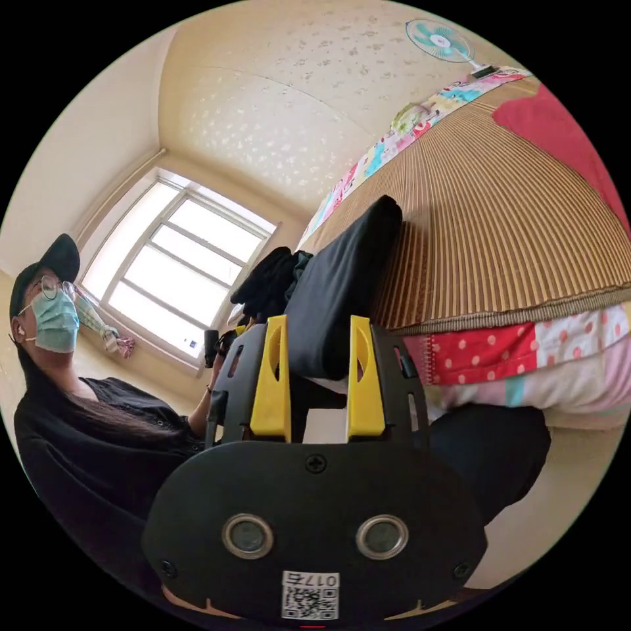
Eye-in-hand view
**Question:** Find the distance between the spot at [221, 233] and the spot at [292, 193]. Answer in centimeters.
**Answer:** Approx. 89.6 cm

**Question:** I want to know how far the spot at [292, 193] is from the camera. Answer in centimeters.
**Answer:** Approx. 171.0 cm

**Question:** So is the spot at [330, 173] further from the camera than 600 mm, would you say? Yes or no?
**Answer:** Yes

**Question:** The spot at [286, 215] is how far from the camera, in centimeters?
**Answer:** Approx. 194.1 cm

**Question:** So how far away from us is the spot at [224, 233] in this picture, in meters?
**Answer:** Approx. 1.802 m

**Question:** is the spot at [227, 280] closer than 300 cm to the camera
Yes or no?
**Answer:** Yes

